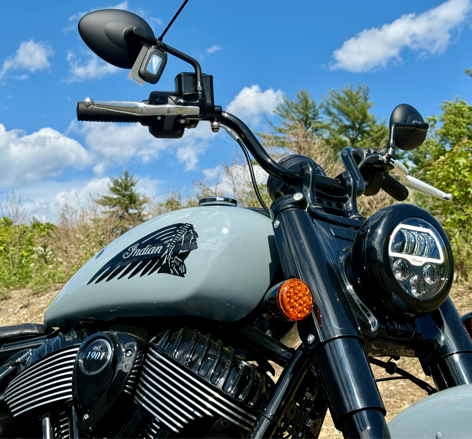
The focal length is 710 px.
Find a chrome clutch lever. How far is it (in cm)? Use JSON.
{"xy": [143, 108], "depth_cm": 110.0}
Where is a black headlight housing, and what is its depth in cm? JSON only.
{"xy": [403, 260], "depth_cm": 98.5}
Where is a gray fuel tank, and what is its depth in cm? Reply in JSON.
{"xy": [174, 270], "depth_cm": 114.0}
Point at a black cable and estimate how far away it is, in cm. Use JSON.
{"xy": [252, 175], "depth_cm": 126.1}
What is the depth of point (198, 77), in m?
1.149
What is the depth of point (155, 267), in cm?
116.3
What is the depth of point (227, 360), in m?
1.110
